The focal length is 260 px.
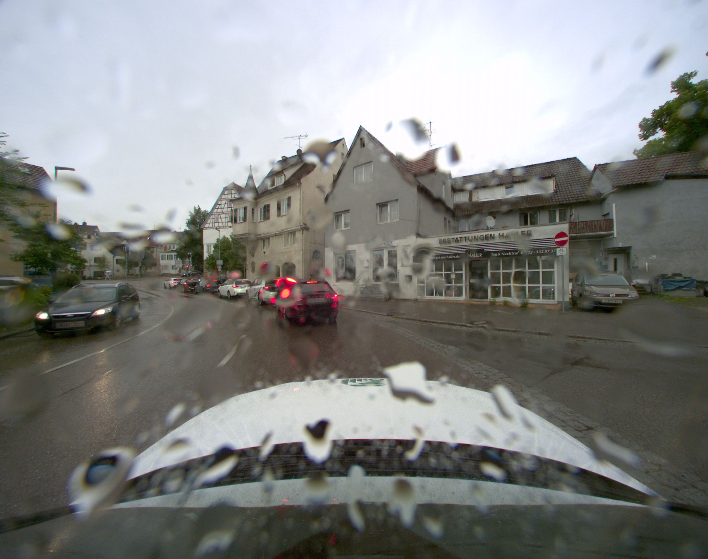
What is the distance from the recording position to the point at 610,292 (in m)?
11.0

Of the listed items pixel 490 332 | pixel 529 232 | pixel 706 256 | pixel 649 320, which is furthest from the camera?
pixel 706 256

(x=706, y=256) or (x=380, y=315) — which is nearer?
(x=380, y=315)

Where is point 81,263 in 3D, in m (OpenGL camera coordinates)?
(-13.85, 0.72, -13.21)

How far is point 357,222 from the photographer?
60.5ft

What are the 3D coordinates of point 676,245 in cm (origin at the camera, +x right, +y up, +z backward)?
(1993, 203, -1662)

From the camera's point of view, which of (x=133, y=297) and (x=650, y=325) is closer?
(x=650, y=325)

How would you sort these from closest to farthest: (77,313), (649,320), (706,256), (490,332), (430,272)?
(490,332) → (77,313) → (649,320) → (430,272) → (706,256)

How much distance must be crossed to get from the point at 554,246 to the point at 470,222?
13257 mm

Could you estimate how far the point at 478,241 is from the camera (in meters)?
13.8

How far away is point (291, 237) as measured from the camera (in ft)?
76.6

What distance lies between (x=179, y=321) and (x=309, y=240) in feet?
45.0

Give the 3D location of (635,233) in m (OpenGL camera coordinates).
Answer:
(18.35, 2.91, -17.57)

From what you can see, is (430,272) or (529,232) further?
(430,272)

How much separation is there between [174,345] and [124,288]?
4.48 meters

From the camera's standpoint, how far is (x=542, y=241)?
12.2 m

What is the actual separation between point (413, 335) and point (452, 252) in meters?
9.71

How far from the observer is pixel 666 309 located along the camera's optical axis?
11.4m

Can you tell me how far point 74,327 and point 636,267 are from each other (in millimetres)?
28780

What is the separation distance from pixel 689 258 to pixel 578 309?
1190cm

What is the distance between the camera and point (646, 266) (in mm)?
17332

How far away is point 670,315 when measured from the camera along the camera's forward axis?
32.6 ft

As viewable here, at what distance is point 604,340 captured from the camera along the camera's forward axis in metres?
6.53
